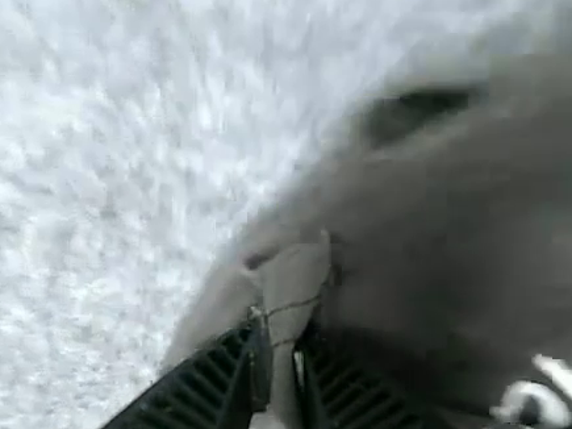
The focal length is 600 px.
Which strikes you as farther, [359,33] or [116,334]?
[116,334]

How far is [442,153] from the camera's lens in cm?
11.5

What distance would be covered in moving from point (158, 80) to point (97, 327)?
59 millimetres

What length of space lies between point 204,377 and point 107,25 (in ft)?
0.21

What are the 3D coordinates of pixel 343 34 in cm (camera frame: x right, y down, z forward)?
(1.1, -3.3, 11.1)

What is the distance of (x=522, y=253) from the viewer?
124 mm

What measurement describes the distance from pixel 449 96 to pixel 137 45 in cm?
5.9

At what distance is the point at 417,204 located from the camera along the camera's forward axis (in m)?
0.12

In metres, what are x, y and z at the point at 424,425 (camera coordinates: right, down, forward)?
(0.021, 0.033, 0.091)

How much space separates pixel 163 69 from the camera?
0.11 meters

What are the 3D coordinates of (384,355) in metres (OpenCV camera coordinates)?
(0.023, 0.032, 0.135)

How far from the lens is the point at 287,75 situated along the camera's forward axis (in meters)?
0.11

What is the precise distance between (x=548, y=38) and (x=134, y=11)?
7.5 cm

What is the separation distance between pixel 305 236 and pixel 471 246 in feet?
0.11

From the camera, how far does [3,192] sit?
0.406 feet

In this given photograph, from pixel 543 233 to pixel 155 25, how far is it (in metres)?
0.09

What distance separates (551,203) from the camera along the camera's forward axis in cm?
11.9

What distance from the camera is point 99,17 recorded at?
4.32 inches

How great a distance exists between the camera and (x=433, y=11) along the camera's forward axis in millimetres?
109

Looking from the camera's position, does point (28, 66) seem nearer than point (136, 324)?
Yes

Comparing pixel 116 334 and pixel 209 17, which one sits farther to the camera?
pixel 116 334
